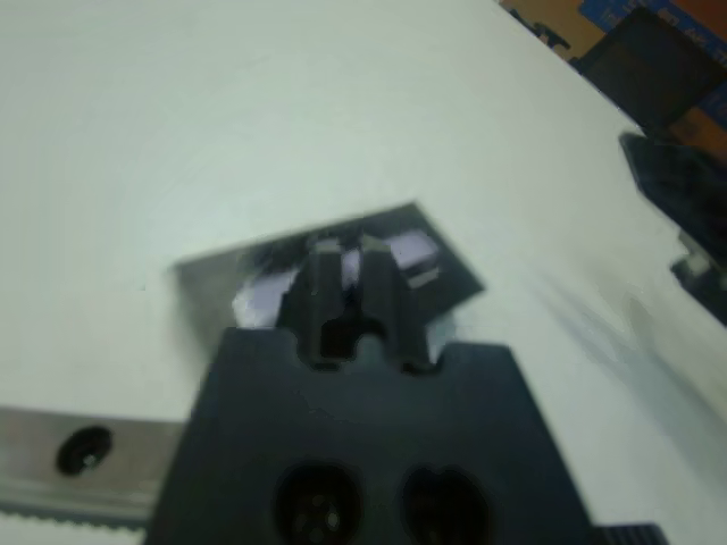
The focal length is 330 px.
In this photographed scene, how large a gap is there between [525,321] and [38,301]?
204mm

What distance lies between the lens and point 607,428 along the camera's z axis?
0.501 ft

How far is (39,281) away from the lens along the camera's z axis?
0.352ft

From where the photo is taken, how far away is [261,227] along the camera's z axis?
0.150m

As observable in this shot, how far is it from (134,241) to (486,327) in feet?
0.517

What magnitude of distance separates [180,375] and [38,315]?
1.83 inches

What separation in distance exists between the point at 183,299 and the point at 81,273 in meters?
0.034

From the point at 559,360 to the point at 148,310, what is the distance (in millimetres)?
185

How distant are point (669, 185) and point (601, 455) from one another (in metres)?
0.132

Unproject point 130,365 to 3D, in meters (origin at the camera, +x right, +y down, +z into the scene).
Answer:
(-0.066, 0.028, 0.103)

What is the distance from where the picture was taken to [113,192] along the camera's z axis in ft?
0.442

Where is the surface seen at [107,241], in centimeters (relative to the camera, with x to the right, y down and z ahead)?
(-8.7, -1.2, 12.3)

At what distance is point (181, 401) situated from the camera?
0.336 ft

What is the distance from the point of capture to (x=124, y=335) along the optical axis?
10.7 cm

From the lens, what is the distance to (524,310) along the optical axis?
17.9 cm

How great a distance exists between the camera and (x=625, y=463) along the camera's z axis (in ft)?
0.475

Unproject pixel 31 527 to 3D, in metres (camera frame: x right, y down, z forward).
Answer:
(-0.075, 0.061, 0.076)

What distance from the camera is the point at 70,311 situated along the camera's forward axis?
0.106 metres
